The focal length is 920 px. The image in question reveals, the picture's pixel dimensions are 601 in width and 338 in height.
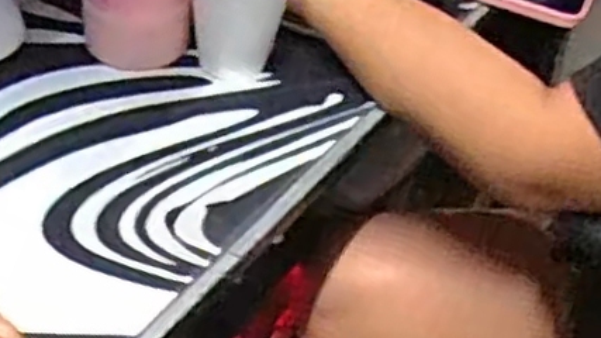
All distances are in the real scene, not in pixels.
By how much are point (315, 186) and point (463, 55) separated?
5.33 inches

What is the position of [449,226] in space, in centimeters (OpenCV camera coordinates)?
(12.0, 4.7, 76.5)

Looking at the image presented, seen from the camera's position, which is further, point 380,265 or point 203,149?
point 380,265

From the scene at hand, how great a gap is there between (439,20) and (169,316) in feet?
0.95

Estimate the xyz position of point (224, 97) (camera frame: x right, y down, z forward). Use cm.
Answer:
(-5.2, -4.8, 62.6)

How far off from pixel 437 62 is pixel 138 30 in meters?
0.21

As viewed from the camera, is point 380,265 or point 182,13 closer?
point 182,13

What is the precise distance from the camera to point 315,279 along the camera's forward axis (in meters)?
0.80

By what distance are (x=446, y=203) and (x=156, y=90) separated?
29.0cm

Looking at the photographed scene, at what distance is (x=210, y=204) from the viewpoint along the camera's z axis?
1.784ft

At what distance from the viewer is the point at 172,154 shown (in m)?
0.58

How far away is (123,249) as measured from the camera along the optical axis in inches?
19.82

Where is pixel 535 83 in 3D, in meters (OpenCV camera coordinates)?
(0.148, -0.054, 0.610)

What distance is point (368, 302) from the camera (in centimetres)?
71.6

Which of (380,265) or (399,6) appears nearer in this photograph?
(399,6)

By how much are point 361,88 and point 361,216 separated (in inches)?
7.18

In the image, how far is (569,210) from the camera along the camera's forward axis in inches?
23.86

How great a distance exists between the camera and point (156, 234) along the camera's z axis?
516 mm

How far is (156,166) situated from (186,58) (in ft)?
0.41

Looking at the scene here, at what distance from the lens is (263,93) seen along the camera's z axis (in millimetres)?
644

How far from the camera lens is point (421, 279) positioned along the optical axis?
2.385 ft
